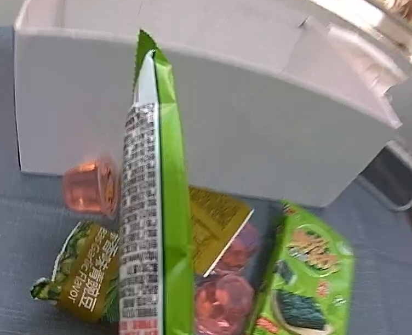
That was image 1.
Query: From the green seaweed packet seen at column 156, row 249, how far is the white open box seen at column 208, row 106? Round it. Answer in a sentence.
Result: The estimated distance from the white open box seen at column 208, row 106 to the green seaweed packet seen at column 156, row 249 is 0.16 metres.
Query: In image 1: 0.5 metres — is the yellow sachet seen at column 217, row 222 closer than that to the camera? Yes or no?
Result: yes
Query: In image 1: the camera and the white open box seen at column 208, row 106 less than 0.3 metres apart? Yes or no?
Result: yes
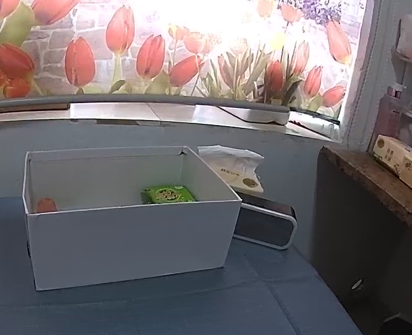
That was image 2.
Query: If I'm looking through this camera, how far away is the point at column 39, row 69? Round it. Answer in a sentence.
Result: From the lens, the point at column 39, row 69 is about 0.58 metres away.
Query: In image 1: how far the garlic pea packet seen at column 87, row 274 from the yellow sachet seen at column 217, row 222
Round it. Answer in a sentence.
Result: The garlic pea packet seen at column 87, row 274 and the yellow sachet seen at column 217, row 222 sit about 0.09 metres from each other.
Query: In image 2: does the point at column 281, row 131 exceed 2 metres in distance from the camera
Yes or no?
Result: no
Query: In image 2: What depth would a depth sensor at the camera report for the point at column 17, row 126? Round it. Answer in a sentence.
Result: Seen from the camera, the point at column 17, row 126 lies at a depth of 0.62 metres.
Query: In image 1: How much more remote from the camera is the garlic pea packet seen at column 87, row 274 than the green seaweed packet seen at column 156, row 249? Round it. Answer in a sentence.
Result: The difference in camera distance, the garlic pea packet seen at column 87, row 274 minus the green seaweed packet seen at column 156, row 249, is 0.10 metres.
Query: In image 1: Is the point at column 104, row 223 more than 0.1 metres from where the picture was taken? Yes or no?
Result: yes
